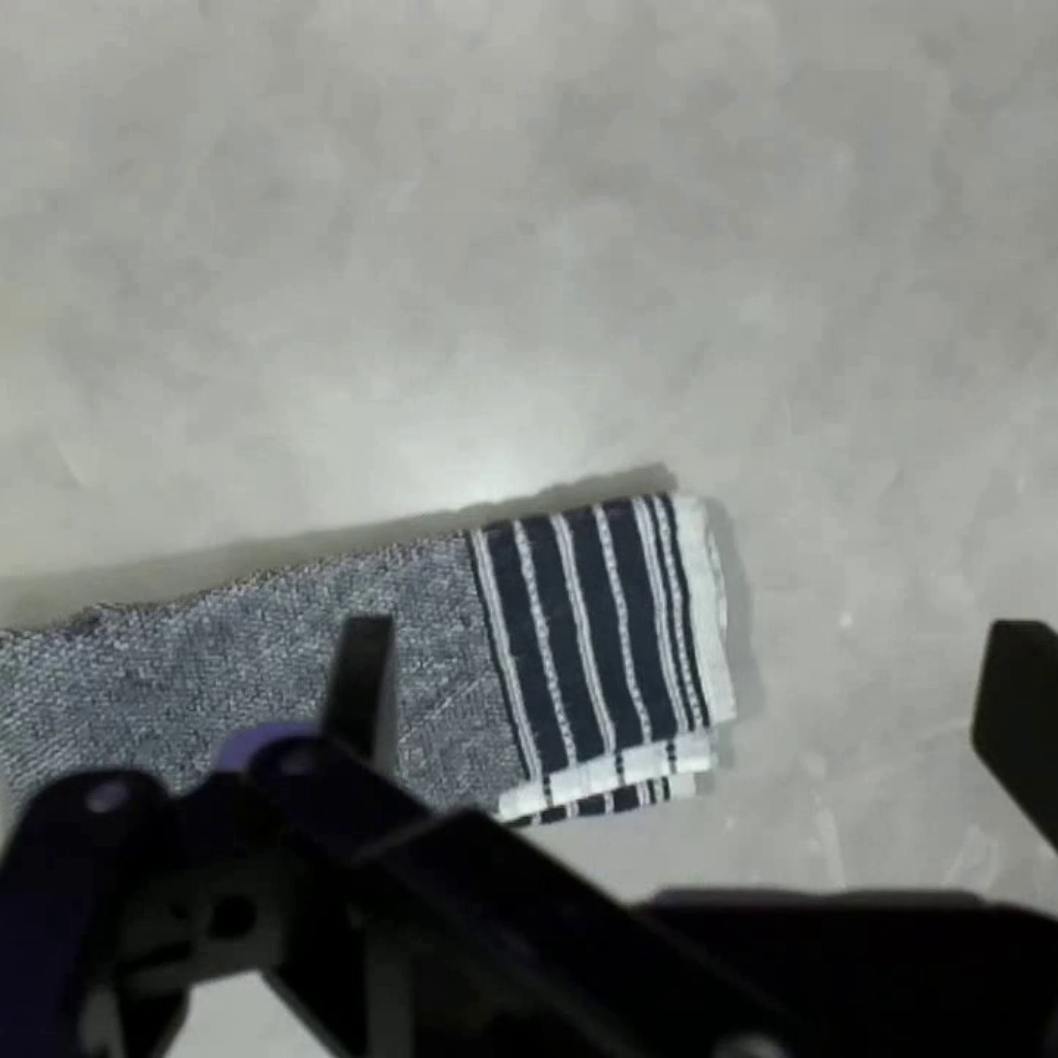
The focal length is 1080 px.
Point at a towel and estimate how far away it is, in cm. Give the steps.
Pixel: (554, 607)
Endpoints: (1, 772), (722, 635)
Apparent size = sqrt((722 - 1)**2 + (772 - 635)**2) = 734 px
Physical size ~ 32.6 cm
Distance from the camera = focal length * physical size / apparent size = 1080 * 32.6 / 734 = 48.0 cm
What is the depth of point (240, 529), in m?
0.48
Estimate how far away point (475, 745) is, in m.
0.50
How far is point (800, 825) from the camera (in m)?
0.62
